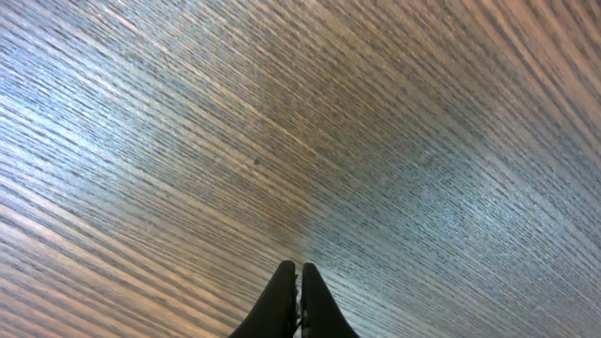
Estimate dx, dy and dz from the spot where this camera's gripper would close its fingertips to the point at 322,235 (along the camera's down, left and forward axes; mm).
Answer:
(-11, -8, 10)

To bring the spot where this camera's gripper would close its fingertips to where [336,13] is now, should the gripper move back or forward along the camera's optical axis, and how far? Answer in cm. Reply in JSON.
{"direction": "back", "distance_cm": 1.8}

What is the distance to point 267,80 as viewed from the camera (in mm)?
83

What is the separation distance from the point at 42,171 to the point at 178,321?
0.07m

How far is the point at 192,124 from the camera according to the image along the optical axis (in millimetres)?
87

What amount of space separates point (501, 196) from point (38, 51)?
0.469ft

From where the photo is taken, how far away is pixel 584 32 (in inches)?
3.21

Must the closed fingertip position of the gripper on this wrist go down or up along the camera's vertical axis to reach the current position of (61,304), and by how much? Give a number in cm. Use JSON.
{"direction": "down", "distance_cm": 1.7}

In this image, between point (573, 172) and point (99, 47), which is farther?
point (573, 172)

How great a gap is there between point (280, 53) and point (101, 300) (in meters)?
0.11

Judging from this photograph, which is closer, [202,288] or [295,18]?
[295,18]

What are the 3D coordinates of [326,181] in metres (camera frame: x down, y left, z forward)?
(0.004, -0.008, 0.097)

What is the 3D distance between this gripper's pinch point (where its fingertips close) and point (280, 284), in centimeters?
2.0

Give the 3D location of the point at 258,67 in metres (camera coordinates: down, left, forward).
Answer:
(-0.028, 0.011, 0.082)

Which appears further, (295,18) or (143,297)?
(143,297)

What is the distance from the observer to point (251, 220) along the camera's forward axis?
0.333 feet

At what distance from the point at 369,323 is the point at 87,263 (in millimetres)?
110

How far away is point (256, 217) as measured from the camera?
0.332ft

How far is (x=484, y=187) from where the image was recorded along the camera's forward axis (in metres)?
0.10

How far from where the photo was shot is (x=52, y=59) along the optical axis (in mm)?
78

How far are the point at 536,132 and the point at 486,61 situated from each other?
0.098ft

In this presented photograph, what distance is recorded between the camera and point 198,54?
7.9cm

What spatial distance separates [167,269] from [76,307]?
0.136ft

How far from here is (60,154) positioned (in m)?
0.09

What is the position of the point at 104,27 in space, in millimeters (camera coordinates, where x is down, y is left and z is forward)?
(-36, 49, 76)
